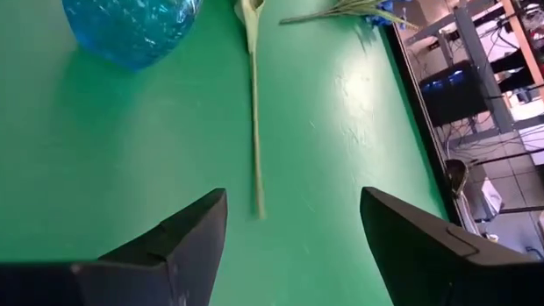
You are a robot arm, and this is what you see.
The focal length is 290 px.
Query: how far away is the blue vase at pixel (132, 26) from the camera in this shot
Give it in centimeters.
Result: approx. 15.7 centimeters
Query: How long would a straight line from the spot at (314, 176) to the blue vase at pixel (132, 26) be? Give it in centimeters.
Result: approx. 22.4 centimeters
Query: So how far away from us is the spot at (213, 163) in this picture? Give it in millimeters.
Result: approx. 242 millimeters
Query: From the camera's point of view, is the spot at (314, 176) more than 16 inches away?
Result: no
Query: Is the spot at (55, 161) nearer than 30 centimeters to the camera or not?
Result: yes
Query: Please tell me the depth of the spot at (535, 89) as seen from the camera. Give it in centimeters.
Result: approx. 267.6 centimeters
